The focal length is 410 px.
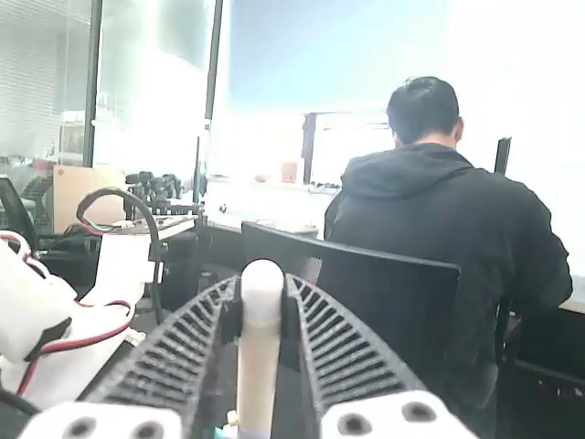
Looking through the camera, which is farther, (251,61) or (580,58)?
(251,61)

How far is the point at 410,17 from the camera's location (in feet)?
7.181

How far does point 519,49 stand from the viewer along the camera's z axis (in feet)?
6.097

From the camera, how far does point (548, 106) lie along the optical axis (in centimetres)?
177.4

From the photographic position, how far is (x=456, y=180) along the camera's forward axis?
0.823 meters

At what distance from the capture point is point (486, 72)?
1940mm

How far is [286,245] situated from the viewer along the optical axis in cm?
82.6

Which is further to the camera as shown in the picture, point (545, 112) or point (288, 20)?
point (288, 20)

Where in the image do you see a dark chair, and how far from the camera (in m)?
[383,294], 0.729 m

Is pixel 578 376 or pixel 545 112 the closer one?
pixel 578 376

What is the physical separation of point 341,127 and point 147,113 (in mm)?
1464

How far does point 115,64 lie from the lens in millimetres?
2822

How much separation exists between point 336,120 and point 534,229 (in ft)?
5.760

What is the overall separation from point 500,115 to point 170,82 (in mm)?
2245

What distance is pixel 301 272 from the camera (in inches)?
32.60

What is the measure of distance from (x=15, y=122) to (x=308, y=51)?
1832 millimetres

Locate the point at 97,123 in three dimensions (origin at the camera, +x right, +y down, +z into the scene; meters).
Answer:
(-1.275, -0.615, 2.794)

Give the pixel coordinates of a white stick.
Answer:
[261,347]

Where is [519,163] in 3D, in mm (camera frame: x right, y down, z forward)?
(1025, -230, 1831)
